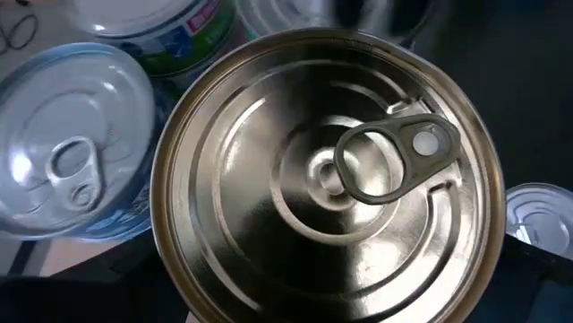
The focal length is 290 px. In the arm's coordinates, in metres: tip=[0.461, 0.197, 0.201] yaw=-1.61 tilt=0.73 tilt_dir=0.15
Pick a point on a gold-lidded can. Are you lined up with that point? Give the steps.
Gold-lidded can: pixel (323, 179)
Spot straight below the gripper: (315, 214)
Gap right in the image: about 0.005 m
Gap up in the image: about 0.002 m
Image right, in the arm's axes = (cos(yaw), sin(yaw)) = (cos(-1.61), sin(-1.61)) = (-0.039, -0.999)
Image up, in the arm's axes = (-sin(yaw), cos(yaw)) = (0.999, -0.039)
Move = gap right * image right + gap up * image up = 0.005 * (-0.039, -0.999) + 0.002 * (0.999, -0.039) = (0.002, -0.005) m
Goal = tip + move = (0.461, 0.197) + (0.002, -0.005) = (0.463, 0.192) m
Length of the move = sqrt(0.002^2 + (-0.005)^2) = 0.005 m
Lined up (within 0.02 m)? 0.005 < 0.02, so yes
